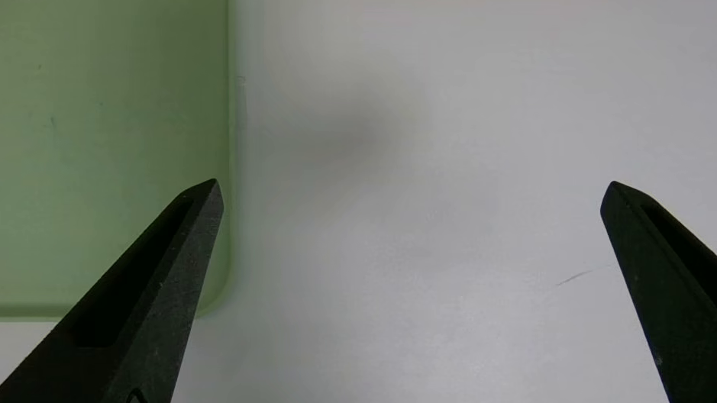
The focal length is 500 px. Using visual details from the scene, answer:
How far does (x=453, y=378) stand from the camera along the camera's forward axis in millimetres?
291

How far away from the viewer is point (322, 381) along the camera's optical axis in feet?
0.959

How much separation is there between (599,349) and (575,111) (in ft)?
0.473

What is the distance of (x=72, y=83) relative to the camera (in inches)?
11.60

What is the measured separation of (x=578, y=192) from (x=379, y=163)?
120 mm

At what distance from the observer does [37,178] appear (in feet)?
0.963

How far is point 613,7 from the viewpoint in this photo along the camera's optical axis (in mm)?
296

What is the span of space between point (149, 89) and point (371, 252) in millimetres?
162

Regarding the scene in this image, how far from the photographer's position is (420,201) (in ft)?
0.964

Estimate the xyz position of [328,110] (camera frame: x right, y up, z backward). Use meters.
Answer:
(-0.017, 0.054, -0.295)

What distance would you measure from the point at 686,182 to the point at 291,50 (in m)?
0.249

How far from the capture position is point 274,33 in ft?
0.973

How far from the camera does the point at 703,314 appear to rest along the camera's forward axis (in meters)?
0.077

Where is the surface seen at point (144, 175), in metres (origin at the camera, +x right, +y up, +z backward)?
(-0.125, 0.015, -0.293)

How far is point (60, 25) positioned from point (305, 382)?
0.838 feet

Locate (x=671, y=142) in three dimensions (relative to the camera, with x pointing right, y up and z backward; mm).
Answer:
(188, 35, -293)

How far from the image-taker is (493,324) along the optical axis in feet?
0.958

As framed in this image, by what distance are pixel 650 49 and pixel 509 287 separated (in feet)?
0.544
